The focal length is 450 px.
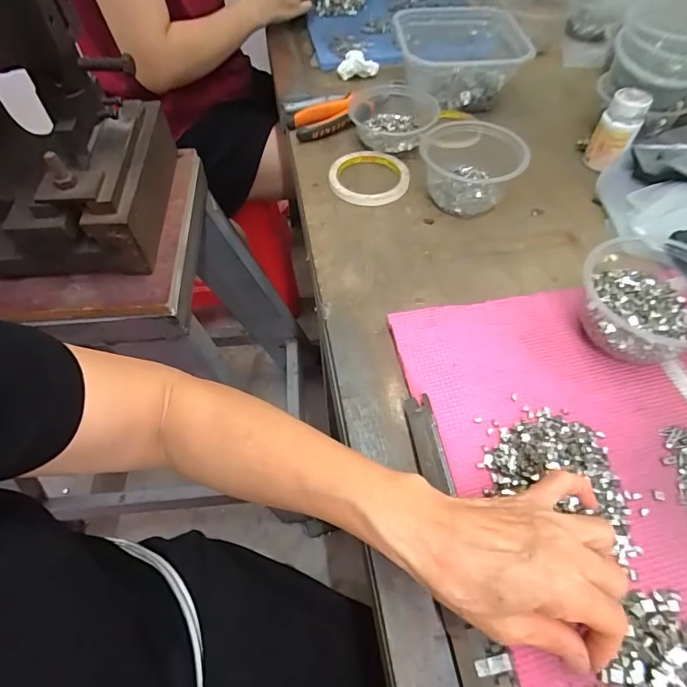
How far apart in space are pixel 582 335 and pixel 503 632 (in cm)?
26.7

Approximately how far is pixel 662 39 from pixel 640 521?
1.725 feet

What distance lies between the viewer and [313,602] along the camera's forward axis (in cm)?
47.5

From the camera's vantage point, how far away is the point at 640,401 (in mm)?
369

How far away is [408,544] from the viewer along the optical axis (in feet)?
0.82

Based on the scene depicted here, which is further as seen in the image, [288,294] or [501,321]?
[288,294]

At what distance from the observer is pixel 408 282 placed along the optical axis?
45.8 cm

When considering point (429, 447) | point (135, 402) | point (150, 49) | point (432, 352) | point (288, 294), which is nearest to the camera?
point (135, 402)

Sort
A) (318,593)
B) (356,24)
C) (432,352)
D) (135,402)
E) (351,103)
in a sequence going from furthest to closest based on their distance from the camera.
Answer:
(356,24) → (351,103) → (318,593) → (432,352) → (135,402)

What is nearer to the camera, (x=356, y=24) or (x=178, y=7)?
(x=178, y=7)

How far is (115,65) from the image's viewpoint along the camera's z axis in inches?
17.01

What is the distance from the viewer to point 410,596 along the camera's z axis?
0.985ft

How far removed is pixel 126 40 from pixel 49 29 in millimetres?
374

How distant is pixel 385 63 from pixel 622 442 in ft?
2.07

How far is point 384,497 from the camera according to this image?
0.880ft

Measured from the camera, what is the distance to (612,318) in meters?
0.37

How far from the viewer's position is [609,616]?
9.25 inches

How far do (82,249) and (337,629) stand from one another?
48.0 centimetres

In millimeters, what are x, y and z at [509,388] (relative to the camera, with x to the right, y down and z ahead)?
(140, 38, 376)

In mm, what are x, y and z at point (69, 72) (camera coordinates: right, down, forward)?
(-260, -257, 424)

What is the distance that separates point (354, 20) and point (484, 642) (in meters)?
0.89

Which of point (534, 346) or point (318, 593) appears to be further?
point (318, 593)

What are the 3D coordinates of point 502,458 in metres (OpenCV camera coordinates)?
(0.120, 0.087, 0.338)
